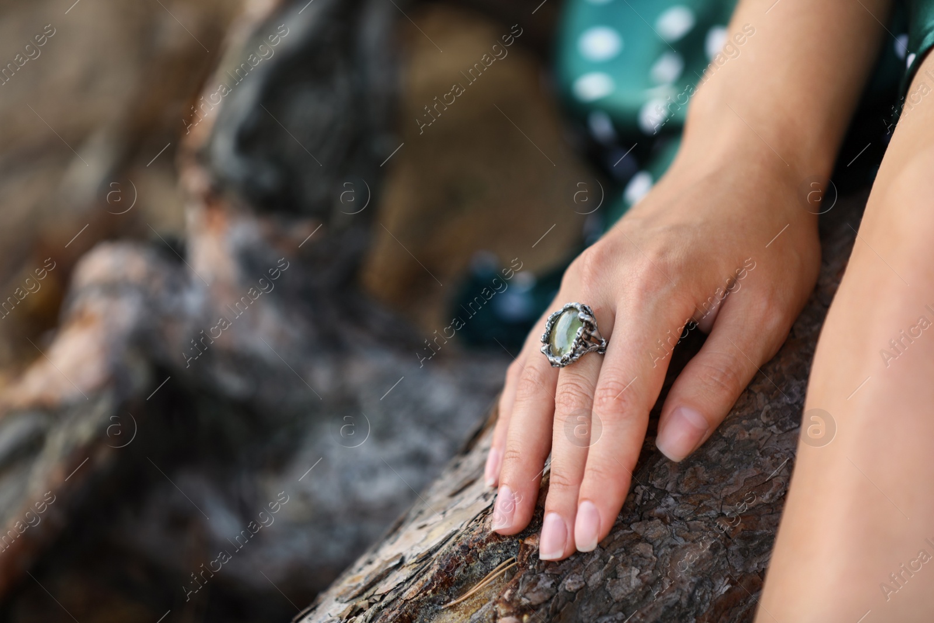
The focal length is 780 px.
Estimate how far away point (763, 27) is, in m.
0.336
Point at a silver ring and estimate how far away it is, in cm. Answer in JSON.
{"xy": [564, 331], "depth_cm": 28.2}
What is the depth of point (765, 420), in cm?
28.1
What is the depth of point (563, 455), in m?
0.266
